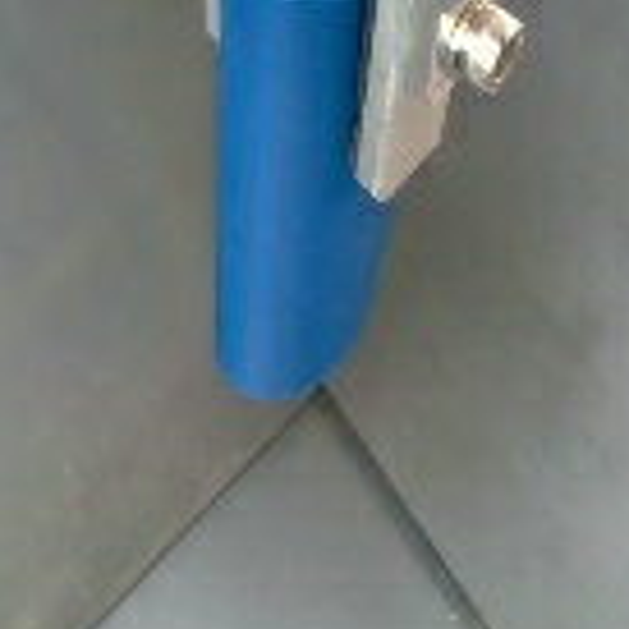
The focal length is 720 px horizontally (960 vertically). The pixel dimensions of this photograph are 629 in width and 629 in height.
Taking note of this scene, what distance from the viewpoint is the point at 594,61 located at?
0.870 feet

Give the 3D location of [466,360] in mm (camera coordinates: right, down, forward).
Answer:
(60, 13, 295)

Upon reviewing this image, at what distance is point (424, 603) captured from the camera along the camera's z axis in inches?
12.18

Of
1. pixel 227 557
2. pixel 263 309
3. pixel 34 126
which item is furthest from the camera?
pixel 227 557

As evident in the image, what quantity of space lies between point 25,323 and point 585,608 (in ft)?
0.718

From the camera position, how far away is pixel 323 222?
0.486 feet

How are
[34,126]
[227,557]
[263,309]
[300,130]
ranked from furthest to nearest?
[227,557]
[34,126]
[263,309]
[300,130]

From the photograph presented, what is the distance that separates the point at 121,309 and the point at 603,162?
18.3 centimetres

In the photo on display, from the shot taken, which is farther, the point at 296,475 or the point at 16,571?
the point at 296,475

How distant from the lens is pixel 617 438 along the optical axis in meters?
0.270

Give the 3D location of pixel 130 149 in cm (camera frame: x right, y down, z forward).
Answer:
(-6.8, -4.6, 26.0)

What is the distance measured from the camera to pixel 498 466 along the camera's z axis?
0.955ft

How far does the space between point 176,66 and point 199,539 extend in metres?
0.148

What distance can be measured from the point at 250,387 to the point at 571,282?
0.139 m

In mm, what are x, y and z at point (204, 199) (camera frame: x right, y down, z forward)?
(-44, -34, 280)

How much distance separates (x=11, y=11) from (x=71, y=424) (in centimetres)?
11.4

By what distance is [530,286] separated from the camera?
0.281 meters

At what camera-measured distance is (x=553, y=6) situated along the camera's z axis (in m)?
0.271

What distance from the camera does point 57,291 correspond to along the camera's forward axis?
25.5cm

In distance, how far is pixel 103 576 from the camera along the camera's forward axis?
287 mm

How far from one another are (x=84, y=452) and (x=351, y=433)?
0.389 ft

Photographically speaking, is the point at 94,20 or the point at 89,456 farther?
the point at 89,456

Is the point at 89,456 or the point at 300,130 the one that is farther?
the point at 89,456
